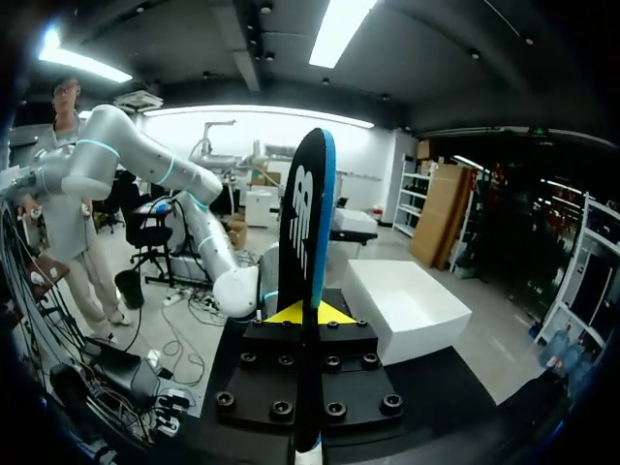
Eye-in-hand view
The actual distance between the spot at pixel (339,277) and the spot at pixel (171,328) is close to 1.9 metres.
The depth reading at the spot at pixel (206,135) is 1.7 metres.
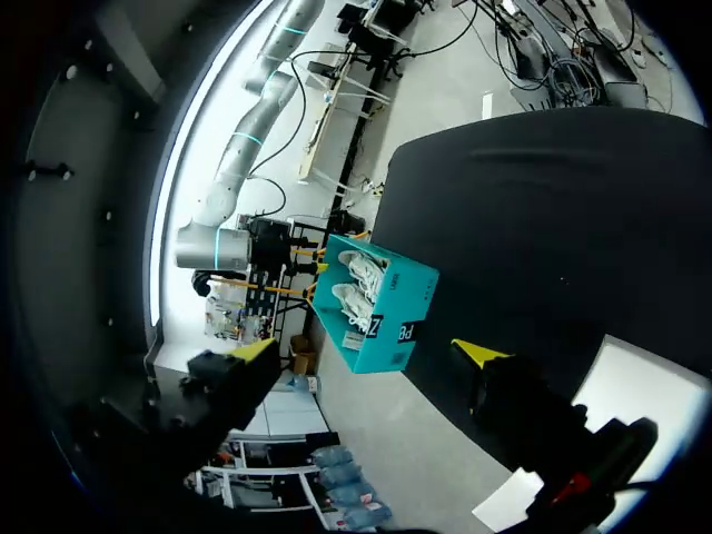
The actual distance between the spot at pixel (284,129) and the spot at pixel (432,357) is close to 3.3 metres.
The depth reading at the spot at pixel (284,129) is 2.7 metres.
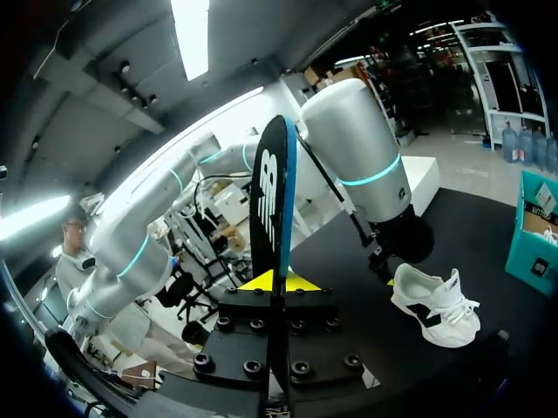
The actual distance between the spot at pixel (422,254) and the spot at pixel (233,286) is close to 1.9 metres.
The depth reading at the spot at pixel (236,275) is 1.8 metres.
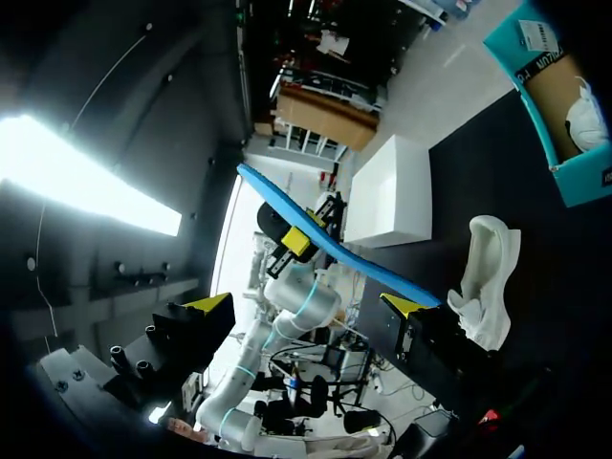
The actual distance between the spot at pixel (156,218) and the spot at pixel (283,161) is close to 3.8 metres.
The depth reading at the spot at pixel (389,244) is 0.7 metres.
